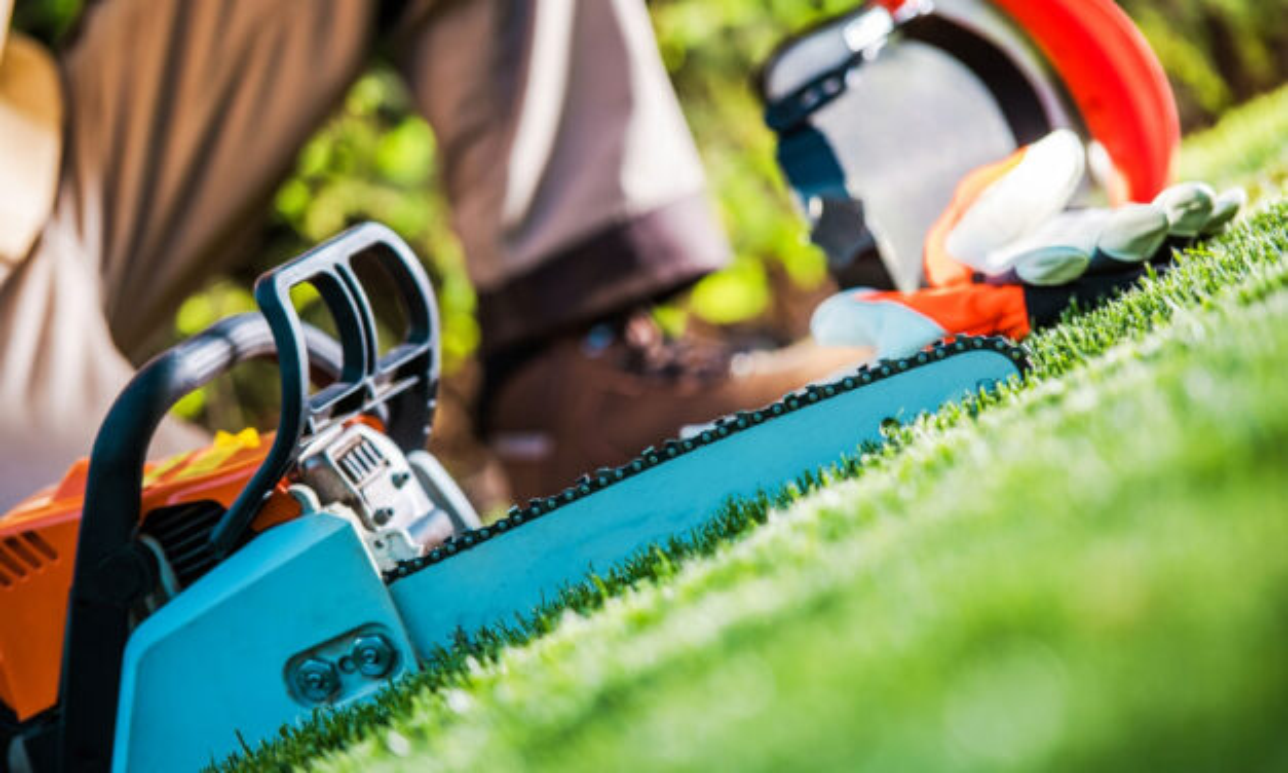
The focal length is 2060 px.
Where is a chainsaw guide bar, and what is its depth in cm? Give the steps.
Location: (680, 486)
Endpoints: (403, 609), (1007, 344)
Size in pixels = sqrt((1007 - 403)**2 + (609 - 344)**2) = 660 px
True size ~ 33.8 cm
Depth = focal length * true size / size in pixels = 2060 * 33.8 / 660 = 105.5 cm
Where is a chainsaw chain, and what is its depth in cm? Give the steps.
Location: (705, 436)
Endpoints: (385, 572), (1001, 338)
Size in pixels = sqrt((1001 - 385)**2 + (572 - 338)**2) = 659 px
True size ~ 33.7 cm
Depth = focal length * true size / size in pixels = 2060 * 33.7 / 659 = 105.3 cm
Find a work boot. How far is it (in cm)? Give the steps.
Location: (631, 395)
Endpoints: (487, 432), (869, 350)
Size in pixels = sqrt((869 - 487)**2 + (432 - 350)**2) = 391 px
True size ~ 30.8 cm
Depth = focal length * true size / size in pixels = 2060 * 30.8 / 391 = 162.3 cm
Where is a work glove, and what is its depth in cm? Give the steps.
Location: (1024, 253)
Endpoints: (810, 327), (1241, 192)
Size in pixels = sqrt((1241 - 810)**2 + (327 - 192)**2) = 452 px
True size ~ 25.7 cm
Depth = focal length * true size / size in pixels = 2060 * 25.7 / 452 = 117.1 cm
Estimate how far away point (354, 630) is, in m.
1.054
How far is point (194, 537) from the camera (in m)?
1.083
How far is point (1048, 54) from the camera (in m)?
1.303
